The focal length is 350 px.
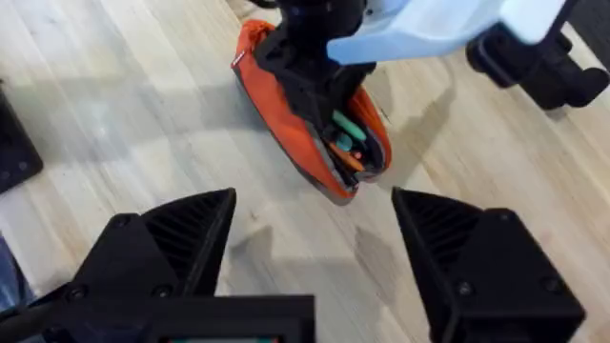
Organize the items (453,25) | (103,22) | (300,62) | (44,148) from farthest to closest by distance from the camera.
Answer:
(103,22)
(44,148)
(300,62)
(453,25)

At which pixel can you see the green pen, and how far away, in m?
(350,129), 0.372 m

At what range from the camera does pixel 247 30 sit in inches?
14.59

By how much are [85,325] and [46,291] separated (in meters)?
0.37

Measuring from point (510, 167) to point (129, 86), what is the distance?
49.4 centimetres

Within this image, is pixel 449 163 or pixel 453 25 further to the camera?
pixel 449 163

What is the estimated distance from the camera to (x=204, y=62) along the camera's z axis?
44.3cm

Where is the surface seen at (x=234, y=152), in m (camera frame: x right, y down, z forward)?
(-0.090, -0.017, 0.425)

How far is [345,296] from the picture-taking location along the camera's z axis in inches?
15.95

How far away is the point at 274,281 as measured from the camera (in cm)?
40.1

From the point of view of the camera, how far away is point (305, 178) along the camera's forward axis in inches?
16.80

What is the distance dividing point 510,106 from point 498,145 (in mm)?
59

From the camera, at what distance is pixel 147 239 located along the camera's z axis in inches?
5.17

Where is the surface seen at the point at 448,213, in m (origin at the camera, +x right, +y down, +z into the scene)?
(0.059, 0.020, 0.147)

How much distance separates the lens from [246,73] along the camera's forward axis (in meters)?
0.40

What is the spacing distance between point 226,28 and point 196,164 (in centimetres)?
18.4

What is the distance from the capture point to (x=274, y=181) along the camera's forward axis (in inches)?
16.65

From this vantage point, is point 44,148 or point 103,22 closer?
point 44,148
